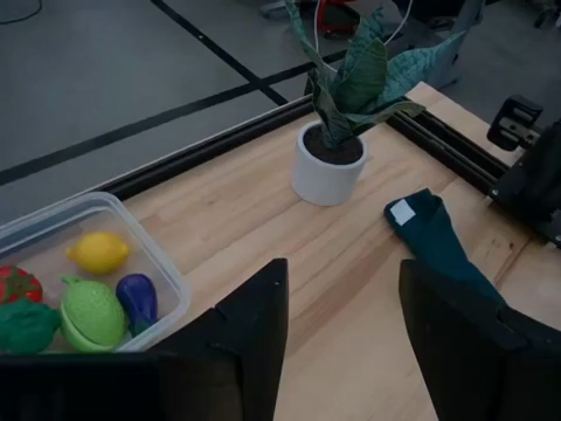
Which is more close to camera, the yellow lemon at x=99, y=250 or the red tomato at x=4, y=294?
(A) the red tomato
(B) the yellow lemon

(A)

